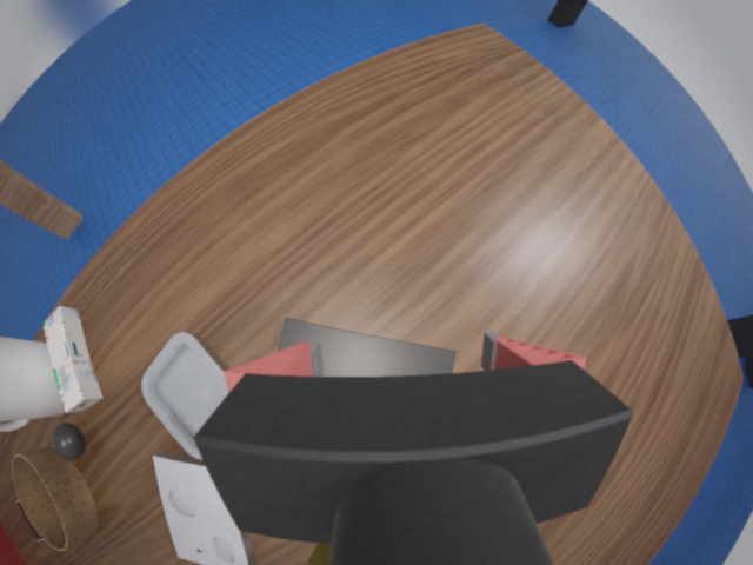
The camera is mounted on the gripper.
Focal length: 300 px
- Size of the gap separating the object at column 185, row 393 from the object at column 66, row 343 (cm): 7.5 cm
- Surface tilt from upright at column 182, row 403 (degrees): 90°
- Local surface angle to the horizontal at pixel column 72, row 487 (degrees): 90°
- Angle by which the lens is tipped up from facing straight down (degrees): 13°
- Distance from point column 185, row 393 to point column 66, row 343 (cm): 14.8 cm
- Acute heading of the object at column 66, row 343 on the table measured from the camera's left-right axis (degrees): 59°
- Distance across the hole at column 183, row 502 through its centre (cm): 3.0 cm
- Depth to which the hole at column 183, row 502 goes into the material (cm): 0.4 cm
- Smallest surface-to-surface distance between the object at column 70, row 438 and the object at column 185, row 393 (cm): 12.1 cm
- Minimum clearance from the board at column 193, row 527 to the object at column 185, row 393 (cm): 0.5 cm
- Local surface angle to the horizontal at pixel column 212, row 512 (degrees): 0°
